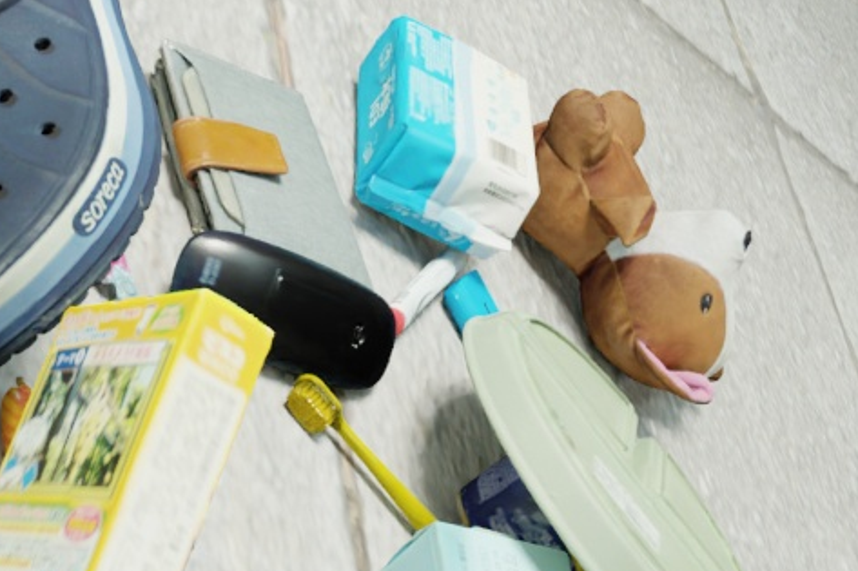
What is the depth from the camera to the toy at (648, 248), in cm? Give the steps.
Opposite edges: (534, 126), (726, 344)
True span parallel to the image plane ≈ 17.8 cm
Span in pixels = √((726 − 534)² + (344 − 126)²) = 290 px
Focal length ≈ 1660 px
Distance = focal length × true span ÷ span in pixels = 1660 × 17.8 ÷ 290 = 101.9 cm
